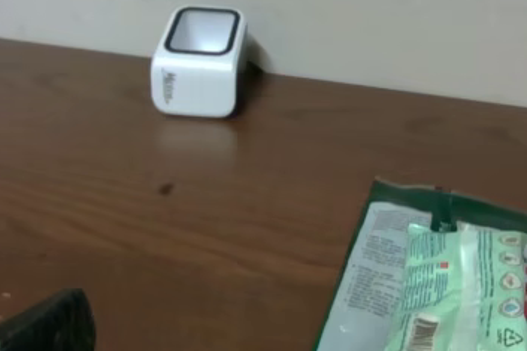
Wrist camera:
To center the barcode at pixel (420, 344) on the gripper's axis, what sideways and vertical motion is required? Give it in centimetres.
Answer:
The gripper should go 4.8 cm right and 12.8 cm down.
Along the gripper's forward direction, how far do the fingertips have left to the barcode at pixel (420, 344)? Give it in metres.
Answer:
0.118 m from the fingertips.
